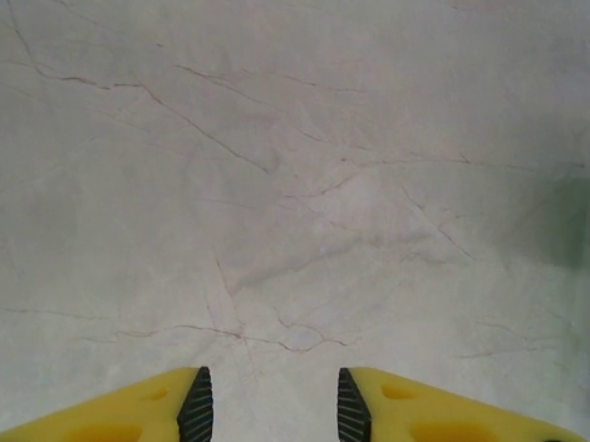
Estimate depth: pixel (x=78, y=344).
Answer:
7 inches
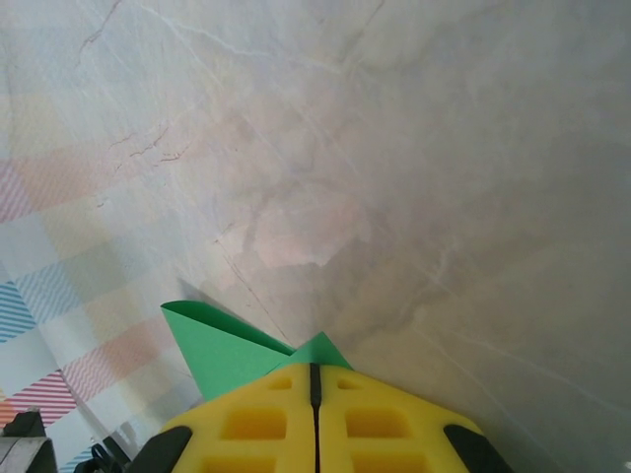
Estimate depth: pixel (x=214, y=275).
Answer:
4 inches
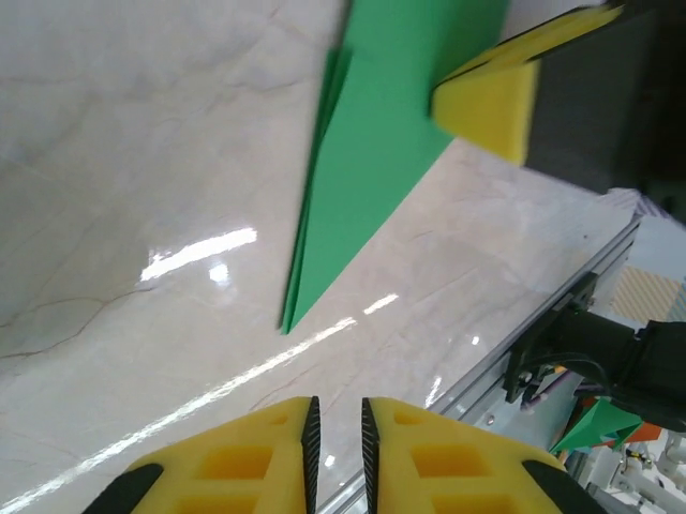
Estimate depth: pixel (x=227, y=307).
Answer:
5 inches
